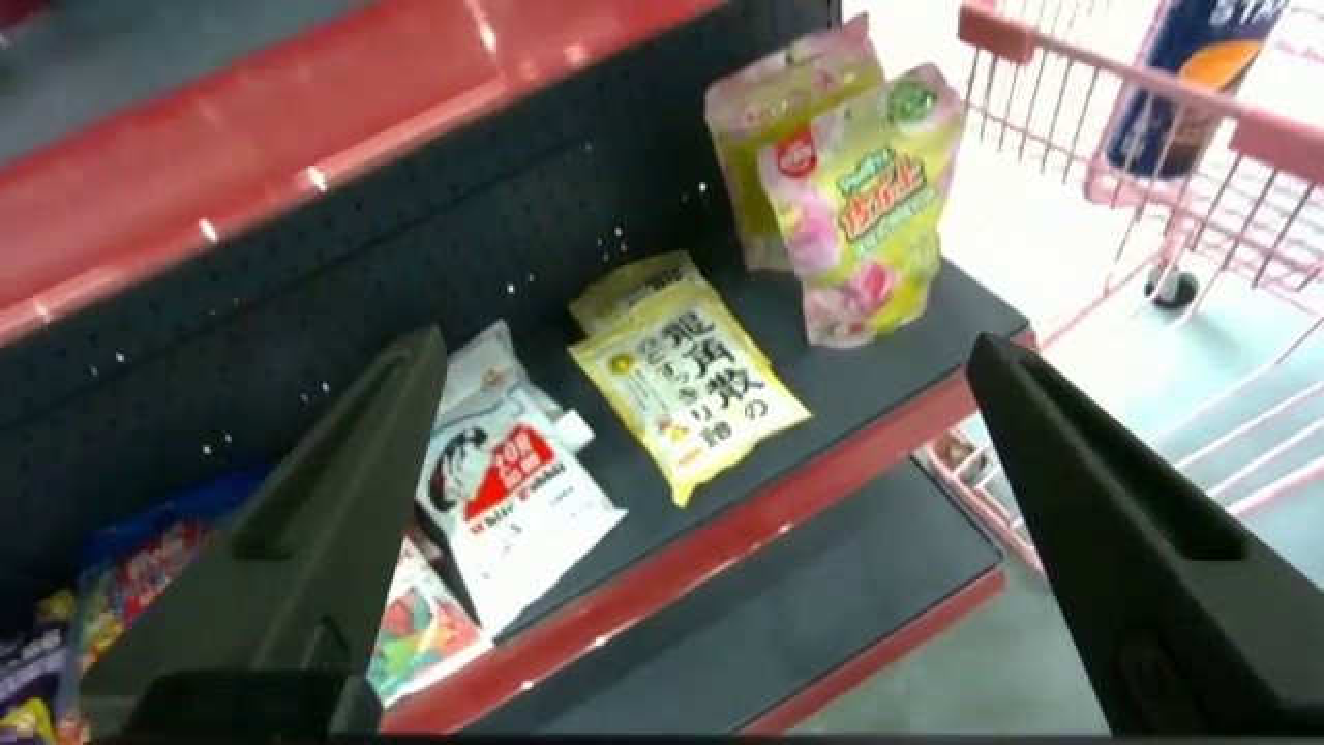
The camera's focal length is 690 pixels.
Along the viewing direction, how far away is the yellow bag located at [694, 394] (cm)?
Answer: The depth is 57.8 cm.
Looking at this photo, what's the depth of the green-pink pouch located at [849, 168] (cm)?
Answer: 51.1 cm.
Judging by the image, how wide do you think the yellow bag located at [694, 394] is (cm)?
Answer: About 13.6 cm across.
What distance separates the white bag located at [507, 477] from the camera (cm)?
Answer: Depth: 55.0 cm.
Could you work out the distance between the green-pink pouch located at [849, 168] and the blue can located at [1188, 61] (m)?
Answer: Around 0.232 m.
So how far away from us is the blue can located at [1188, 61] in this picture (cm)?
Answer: It's 46.8 cm away.
